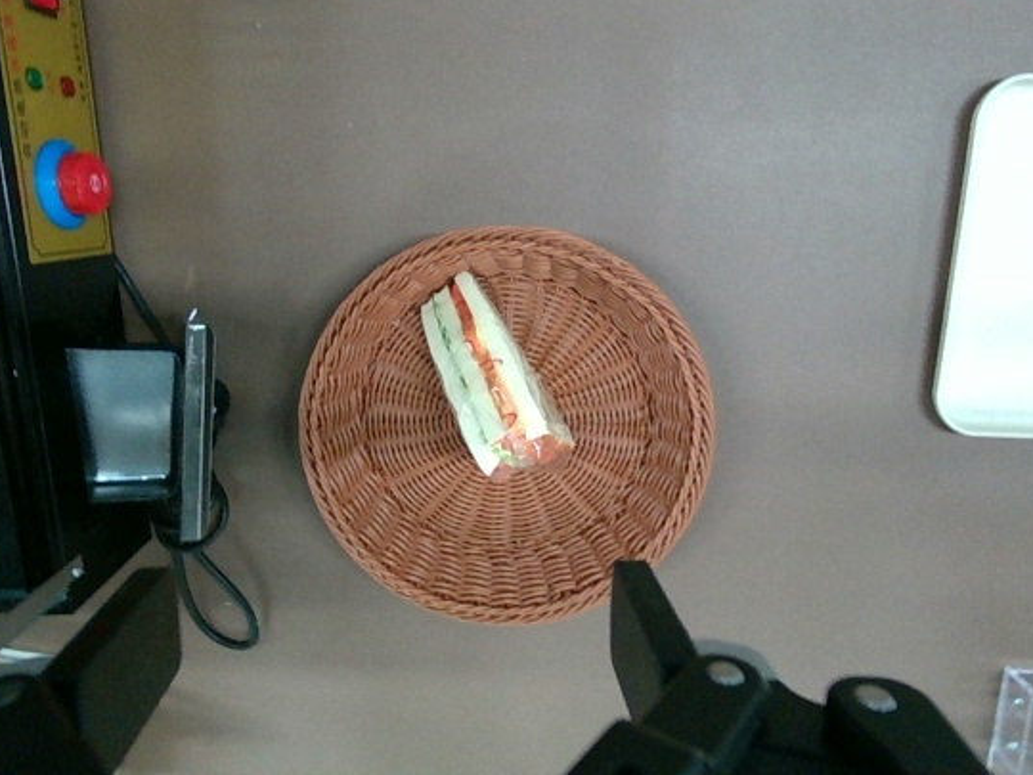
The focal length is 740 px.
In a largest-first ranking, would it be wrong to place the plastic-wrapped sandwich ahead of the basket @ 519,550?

Yes.

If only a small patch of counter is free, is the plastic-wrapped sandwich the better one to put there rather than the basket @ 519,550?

Yes.

